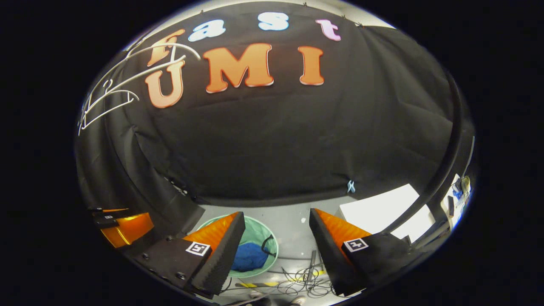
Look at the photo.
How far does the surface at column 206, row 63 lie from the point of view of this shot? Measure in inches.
Approximately 20.1 in.
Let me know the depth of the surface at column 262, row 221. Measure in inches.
Approximately 44.1 in.
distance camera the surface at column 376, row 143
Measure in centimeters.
Close to 94.7 cm.
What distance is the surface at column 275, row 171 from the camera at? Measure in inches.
40.0 in from the camera.
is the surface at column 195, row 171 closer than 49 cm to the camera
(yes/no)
No
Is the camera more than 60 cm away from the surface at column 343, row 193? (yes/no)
Yes
